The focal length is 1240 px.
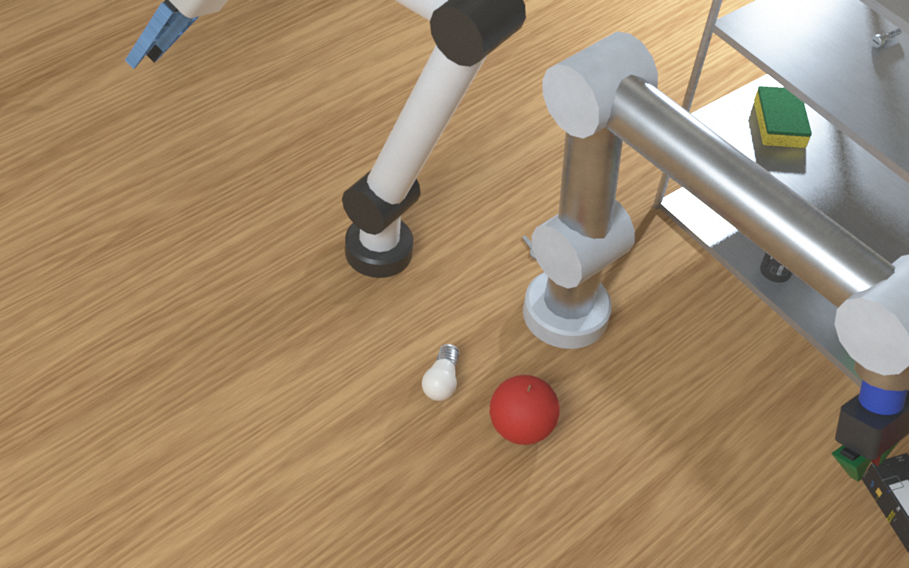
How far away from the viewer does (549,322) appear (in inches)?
62.49

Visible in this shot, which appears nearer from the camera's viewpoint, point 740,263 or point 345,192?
point 345,192

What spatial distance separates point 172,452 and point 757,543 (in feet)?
2.269

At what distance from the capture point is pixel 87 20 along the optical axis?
1.949 meters

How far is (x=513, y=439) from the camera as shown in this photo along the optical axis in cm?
147.1

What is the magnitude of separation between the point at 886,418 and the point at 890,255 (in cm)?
32.6

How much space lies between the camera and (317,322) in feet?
5.256

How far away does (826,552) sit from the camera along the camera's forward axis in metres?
1.445

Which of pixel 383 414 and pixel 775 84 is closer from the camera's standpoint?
pixel 383 414

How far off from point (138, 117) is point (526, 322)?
2.162 ft

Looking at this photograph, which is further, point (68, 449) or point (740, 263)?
point (740, 263)

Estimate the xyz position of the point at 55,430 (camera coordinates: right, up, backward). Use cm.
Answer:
(-47.1, -17.3, -146.9)

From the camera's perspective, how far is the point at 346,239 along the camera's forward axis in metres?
1.654

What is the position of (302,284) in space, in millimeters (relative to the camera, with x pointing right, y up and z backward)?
(-201, 0, -1641)

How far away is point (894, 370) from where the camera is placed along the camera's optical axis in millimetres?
1199

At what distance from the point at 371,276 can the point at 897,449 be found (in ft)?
2.305

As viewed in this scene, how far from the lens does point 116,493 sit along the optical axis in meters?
1.422
